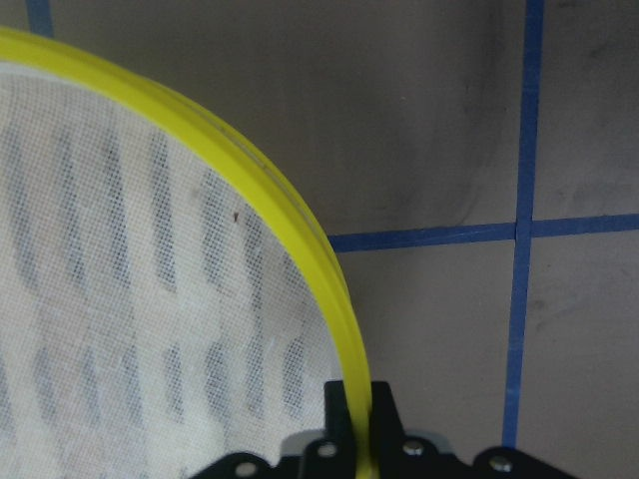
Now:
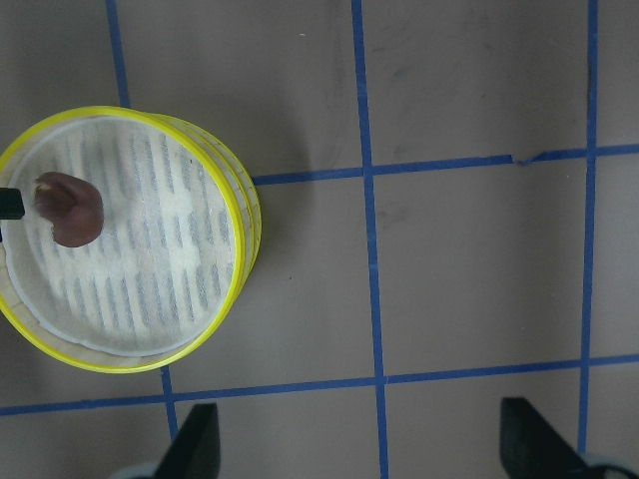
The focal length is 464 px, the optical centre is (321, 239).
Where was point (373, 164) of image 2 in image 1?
[535, 217]
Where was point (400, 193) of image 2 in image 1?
[573, 269]
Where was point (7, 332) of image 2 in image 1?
out of view
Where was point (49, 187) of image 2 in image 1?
out of view
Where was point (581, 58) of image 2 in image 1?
out of view
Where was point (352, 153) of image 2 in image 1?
[501, 195]
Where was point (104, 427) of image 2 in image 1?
out of view
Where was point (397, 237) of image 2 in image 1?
[558, 344]
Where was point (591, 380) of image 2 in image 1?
out of view
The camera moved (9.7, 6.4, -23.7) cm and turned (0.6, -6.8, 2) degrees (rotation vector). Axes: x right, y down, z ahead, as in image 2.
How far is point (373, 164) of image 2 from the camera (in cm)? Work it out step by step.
Same point in image 1: (535, 217)
Lens distortion: small
Without the rotation = (535, 217) rotated by (-0.6, 6.8, -2) degrees = (605, 212)
Disparity in x = 605 - 373 = 232 px
Pixels from centre = 605 - 321 = 284 px
Depth = (focal length * move right - pixels from centre * move ahead) / disparity = (464 * 9.7 - 284 * (-23.7)) / 232 = (4500.8 - (-6730.8)) / 232 = 11231.6 / 232 = 48.4 cm
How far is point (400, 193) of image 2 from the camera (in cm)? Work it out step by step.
Same point in image 1: (573, 269)
Lens distortion: small
Without the rotation = (573, 269) rotated by (-0.6, 6.8, -2) degrees = (651, 266)
Disparity in x = 651 - 400 = 251 px
Pixels from centre = 651 - 321 = 330 px
Depth = (focal length * move right - pixels from centre * move ahead) / disparity = (464 * 9.7 - 330 * (-23.7)) / 251 = (4500.8 - (-7821)) / 251 = 12321.8 / 251 = 49.1 cm
